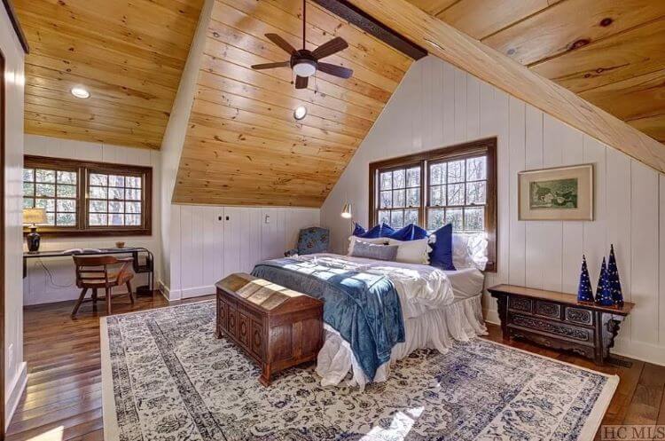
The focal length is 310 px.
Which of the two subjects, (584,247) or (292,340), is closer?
(292,340)

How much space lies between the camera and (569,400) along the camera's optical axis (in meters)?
2.07

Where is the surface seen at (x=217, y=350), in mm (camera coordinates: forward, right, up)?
(2840, -1047, -1189)

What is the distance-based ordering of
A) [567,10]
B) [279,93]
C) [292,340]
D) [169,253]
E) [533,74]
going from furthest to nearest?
[169,253], [279,93], [292,340], [533,74], [567,10]

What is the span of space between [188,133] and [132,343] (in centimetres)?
235

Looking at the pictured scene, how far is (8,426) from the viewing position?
184 centimetres

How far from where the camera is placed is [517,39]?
3.45 feet

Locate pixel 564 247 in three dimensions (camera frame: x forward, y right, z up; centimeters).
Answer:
(313, 233, -27)

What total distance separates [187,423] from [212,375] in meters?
0.57

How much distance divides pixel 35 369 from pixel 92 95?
3251mm

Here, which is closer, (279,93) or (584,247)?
(584,247)

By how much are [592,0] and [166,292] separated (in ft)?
17.8

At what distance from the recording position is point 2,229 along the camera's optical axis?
1.79m

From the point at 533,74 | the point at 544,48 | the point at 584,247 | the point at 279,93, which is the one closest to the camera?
the point at 544,48

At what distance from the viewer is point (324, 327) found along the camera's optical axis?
2555mm

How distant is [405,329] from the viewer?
2.66 m

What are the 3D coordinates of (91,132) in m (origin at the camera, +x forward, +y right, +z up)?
(4.64, -3.58, 1.31)

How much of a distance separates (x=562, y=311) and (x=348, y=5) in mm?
3549

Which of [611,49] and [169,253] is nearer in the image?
[611,49]

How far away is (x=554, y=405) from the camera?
2.01 m

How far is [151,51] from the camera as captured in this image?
3584mm

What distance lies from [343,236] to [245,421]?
393cm

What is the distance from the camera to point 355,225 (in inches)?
195
